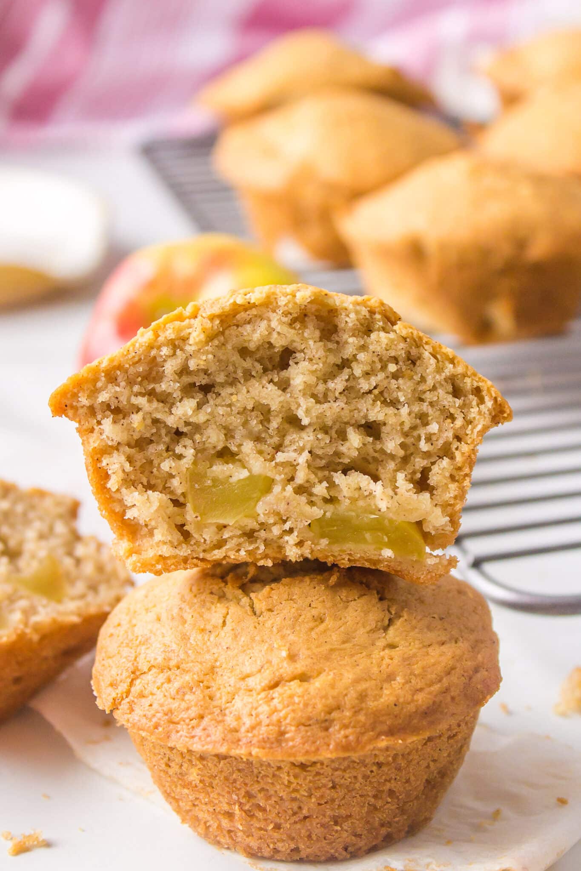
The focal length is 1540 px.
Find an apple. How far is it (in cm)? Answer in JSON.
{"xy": [173, 285], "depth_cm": 46.4}
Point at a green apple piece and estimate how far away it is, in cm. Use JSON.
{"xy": [370, 533], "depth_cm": 25.9}
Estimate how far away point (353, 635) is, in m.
0.26
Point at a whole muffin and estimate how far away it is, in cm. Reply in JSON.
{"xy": [299, 698], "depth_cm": 25.0}
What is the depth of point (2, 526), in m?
0.31
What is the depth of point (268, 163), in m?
0.53
